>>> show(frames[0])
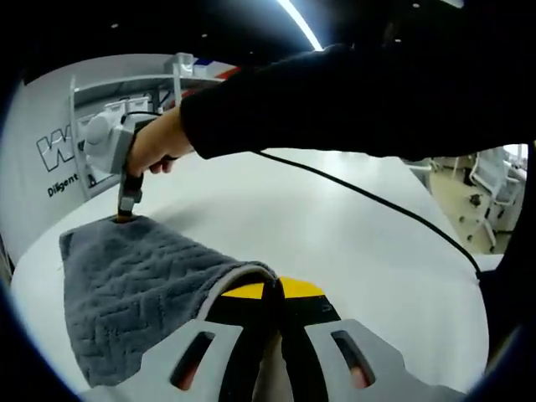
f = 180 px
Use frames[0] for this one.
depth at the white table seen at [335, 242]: 0.178 metres
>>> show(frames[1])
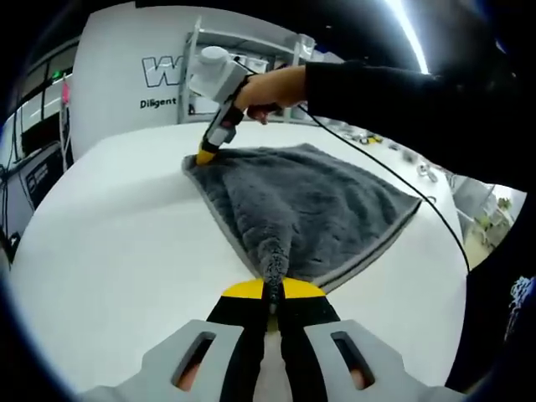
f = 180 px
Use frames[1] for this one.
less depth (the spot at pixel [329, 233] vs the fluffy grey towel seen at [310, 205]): the spot at pixel [329, 233]
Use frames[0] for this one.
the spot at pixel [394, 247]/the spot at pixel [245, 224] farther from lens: the spot at pixel [245, 224]
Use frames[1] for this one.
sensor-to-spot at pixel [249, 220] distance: 0.166 metres
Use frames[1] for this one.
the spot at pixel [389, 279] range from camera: 0.135 metres
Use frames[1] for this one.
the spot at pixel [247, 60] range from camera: 1.642 metres
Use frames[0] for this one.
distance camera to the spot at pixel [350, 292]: 0.119 metres
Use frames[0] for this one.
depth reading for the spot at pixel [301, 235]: 0.200 metres
